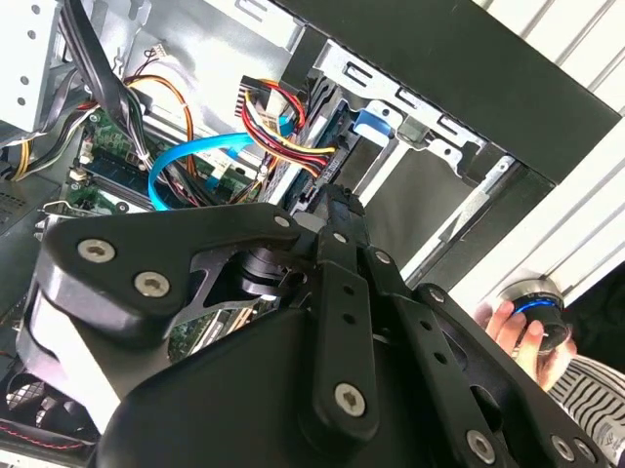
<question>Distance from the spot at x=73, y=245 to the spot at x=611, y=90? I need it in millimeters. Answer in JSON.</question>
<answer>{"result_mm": 407}</answer>
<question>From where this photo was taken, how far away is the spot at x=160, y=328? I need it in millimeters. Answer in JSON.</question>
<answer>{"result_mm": 68}</answer>
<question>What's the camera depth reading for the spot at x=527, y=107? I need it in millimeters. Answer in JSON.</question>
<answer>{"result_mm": 155}</answer>
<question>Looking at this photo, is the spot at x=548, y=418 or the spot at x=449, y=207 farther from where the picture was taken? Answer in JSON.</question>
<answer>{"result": "spot at x=449, y=207"}</answer>
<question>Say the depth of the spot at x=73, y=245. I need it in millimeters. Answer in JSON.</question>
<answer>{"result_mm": 69}</answer>
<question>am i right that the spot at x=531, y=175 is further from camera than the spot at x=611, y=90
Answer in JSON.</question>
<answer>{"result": false}</answer>
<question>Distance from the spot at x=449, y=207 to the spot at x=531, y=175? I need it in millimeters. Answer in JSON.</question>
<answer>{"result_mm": 62}</answer>
